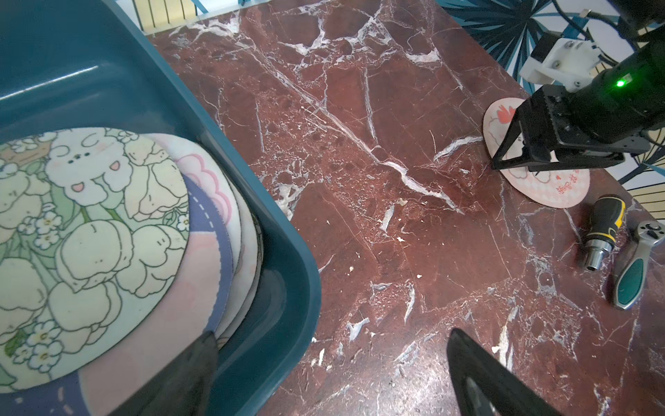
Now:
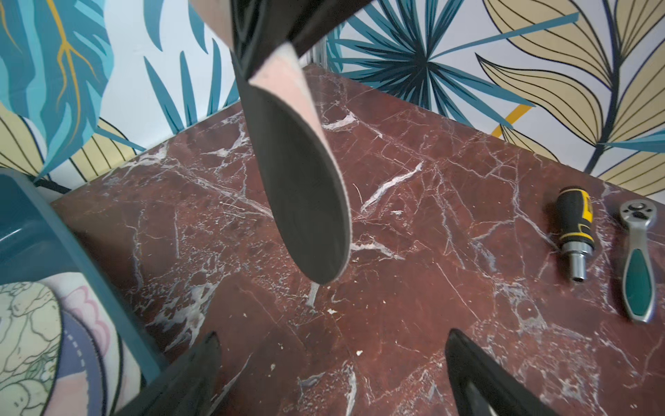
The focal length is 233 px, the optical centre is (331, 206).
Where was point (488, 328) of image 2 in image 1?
[515, 284]
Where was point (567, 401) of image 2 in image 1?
[554, 343]
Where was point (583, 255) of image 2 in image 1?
[603, 252]
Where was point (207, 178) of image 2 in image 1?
[287, 74]
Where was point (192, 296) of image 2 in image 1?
[280, 192]
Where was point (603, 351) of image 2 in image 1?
[587, 319]
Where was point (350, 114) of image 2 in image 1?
[435, 51]
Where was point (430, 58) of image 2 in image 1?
[535, 15]
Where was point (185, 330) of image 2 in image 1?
hidden
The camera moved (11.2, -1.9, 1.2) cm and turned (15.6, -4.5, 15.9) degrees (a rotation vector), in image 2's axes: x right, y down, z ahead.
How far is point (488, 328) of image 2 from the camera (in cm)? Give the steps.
In image 1: (515, 284)
Lens distortion: small, but non-square pixels can throw off triangulation
Depth by eye ≈ 21.5 cm
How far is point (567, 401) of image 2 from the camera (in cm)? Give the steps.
In image 1: (554, 343)
Lens distortion: small, but non-square pixels can throw off triangulation
Depth by eye ≈ 18.4 cm
